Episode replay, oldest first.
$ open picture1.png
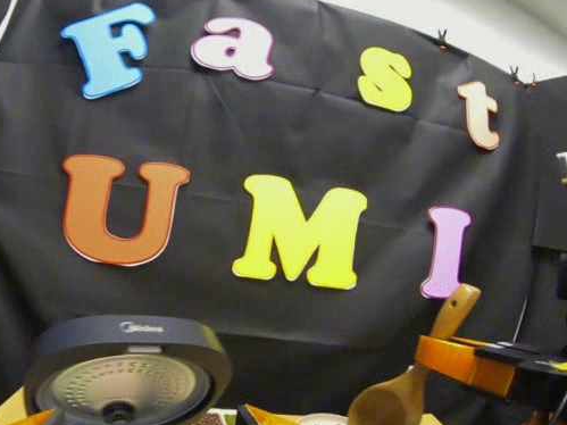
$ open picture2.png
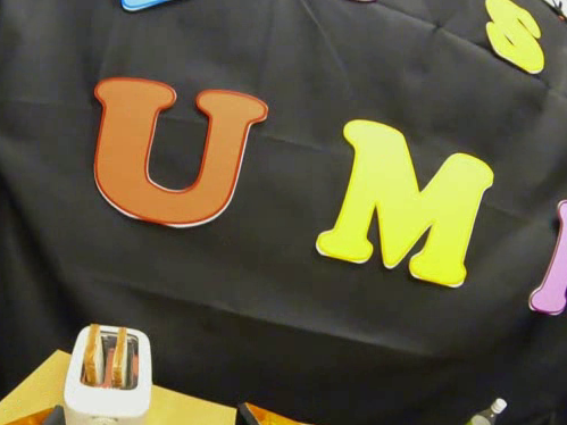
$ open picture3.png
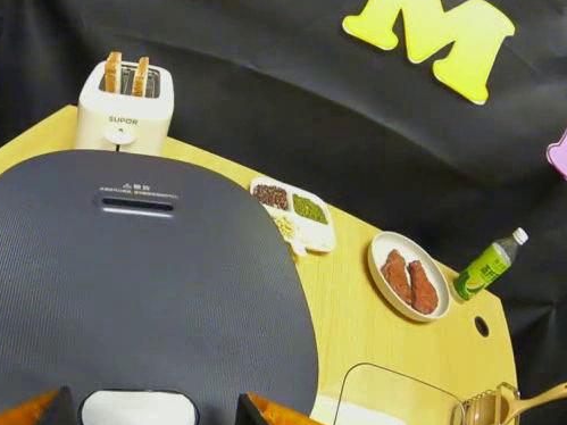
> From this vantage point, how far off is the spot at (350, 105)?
690 millimeters
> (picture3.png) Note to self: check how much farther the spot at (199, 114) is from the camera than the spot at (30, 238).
541 millimeters
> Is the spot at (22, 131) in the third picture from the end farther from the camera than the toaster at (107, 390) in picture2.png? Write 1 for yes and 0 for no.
1
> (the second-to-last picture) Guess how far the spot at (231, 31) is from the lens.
591 millimeters
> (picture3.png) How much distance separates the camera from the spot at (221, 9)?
572 millimeters
